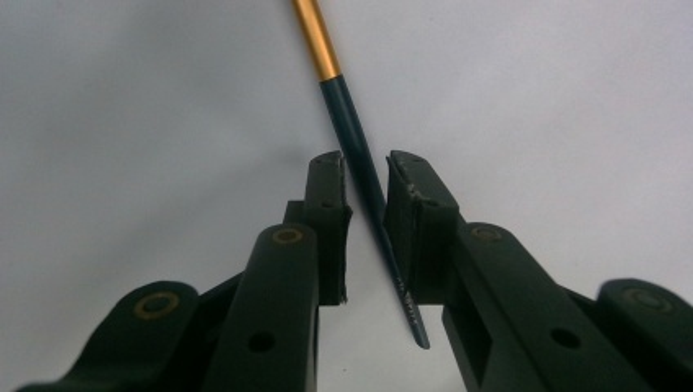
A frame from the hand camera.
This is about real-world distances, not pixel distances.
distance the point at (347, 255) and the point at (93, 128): About 8.8 cm.
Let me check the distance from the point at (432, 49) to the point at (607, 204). About 9.2 cm.
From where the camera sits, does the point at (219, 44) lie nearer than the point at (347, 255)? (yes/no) Yes.
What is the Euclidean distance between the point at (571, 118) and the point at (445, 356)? About 10.4 cm.
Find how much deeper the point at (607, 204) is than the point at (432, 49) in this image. About 2.6 cm.
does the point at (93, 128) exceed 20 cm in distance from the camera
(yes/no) No.
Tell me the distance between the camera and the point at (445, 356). About 14.8 cm.
